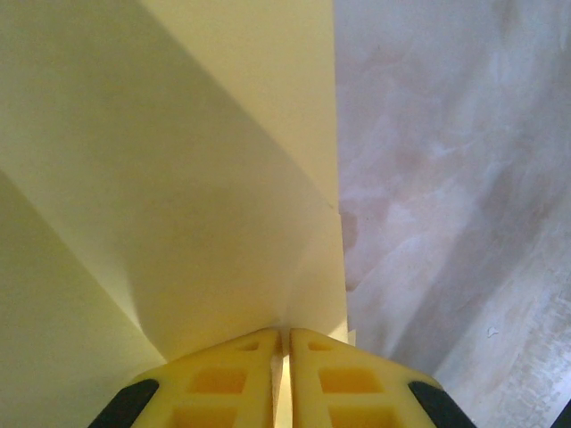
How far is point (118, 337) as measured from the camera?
0.068 metres

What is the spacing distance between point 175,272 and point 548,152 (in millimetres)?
181

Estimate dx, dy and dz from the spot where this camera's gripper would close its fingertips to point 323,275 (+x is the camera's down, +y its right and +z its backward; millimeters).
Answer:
(-18, 11, -4)

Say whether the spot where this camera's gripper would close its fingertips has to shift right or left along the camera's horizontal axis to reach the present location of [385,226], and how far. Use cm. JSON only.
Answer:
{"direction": "right", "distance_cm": 3.1}

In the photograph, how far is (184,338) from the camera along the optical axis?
78 millimetres

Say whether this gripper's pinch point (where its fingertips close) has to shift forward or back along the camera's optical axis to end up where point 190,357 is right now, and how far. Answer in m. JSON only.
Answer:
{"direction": "back", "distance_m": 0.020}

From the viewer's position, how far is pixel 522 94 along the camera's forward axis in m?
0.134

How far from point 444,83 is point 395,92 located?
0.074ft

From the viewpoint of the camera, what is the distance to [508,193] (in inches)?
6.02

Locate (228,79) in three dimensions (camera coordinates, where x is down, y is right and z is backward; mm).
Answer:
(-26, -10, -66)

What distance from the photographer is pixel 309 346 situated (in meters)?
0.080

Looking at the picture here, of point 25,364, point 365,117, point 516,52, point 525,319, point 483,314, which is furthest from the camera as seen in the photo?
point 525,319

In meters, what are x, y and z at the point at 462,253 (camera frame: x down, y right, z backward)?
(0.015, 0.075, -0.143)

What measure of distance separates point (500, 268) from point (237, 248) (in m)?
0.153

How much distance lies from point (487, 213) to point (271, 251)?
0.108 meters

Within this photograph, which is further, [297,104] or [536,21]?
[536,21]

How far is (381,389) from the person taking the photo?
0.202ft

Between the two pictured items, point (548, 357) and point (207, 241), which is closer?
point (207, 241)

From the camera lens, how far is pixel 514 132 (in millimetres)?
139

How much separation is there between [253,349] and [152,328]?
22mm

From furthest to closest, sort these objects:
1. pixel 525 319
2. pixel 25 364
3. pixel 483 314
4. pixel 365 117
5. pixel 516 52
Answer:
1. pixel 525 319
2. pixel 483 314
3. pixel 516 52
4. pixel 365 117
5. pixel 25 364

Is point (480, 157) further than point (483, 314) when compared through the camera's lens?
No

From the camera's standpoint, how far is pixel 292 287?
0.092m

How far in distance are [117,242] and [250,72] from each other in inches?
1.60

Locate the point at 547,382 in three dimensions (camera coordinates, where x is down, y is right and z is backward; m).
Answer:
(0.155, 0.251, -0.325)

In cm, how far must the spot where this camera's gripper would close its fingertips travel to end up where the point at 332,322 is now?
1.9

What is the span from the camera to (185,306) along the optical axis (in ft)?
0.248
